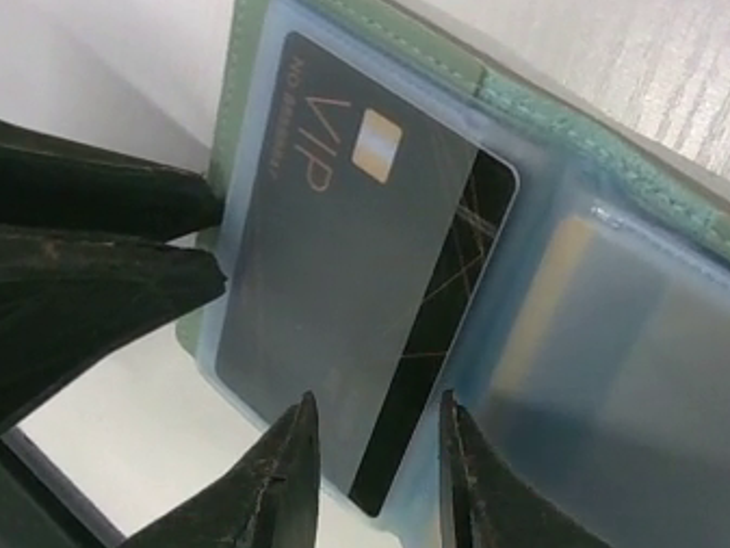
Input: In gripper-forward terms, how far away is the dark rectangular credit card from the tips? Report lengths in mm. No need to be exact. Leave out the unit.
Output: 31
Input: With a tolerance of 40 millimetres, is the gripper pointed at the dark rectangular credit card?
Output: yes
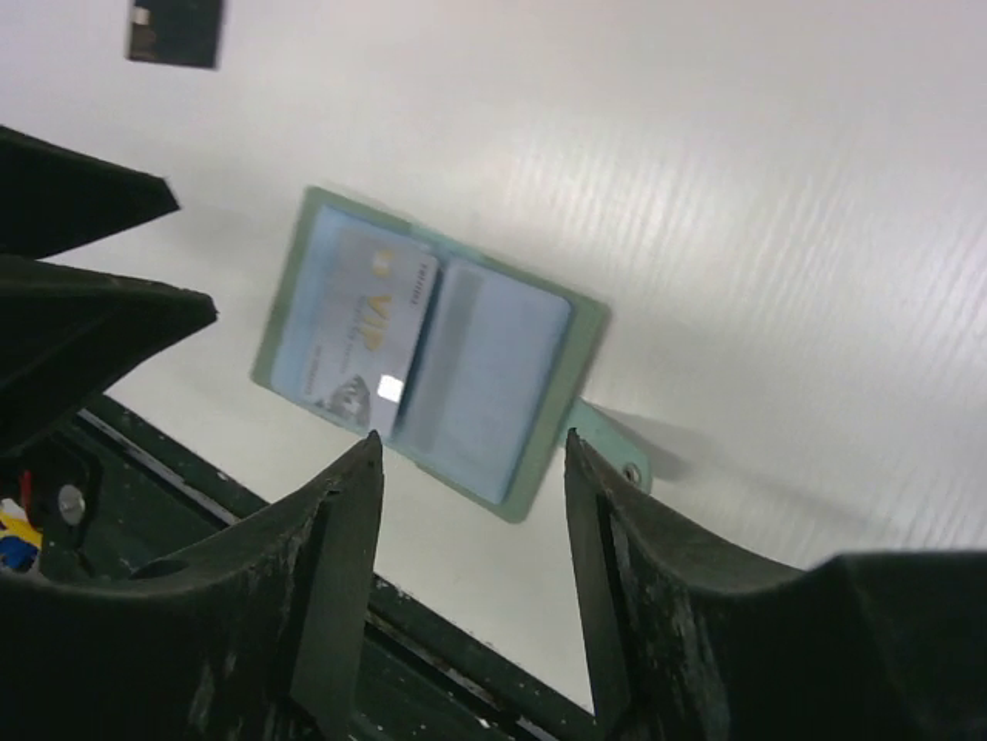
Input: In gripper-forward terms, how far away is the silvery-white credit card at x=364, y=284 from the tips? Report lengths in mm. No need to be exact. Leave out the unit.
Output: 136
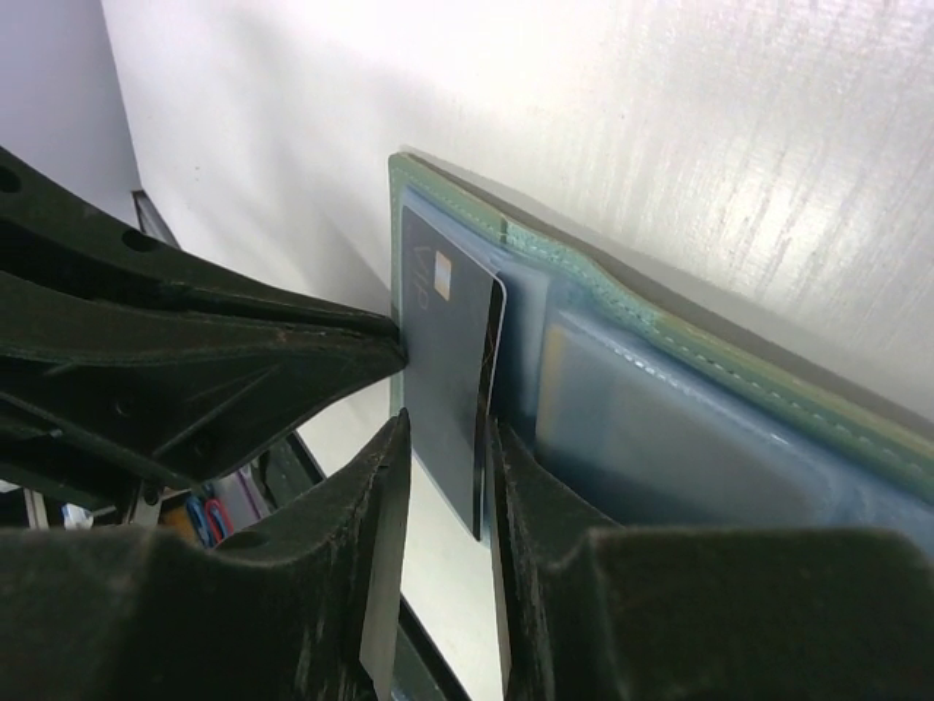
Input: In gripper-forward terms, how far away is the black card from the tips? Report lengths in mm. No need to be exact. Leave out the unit.
Output: 24
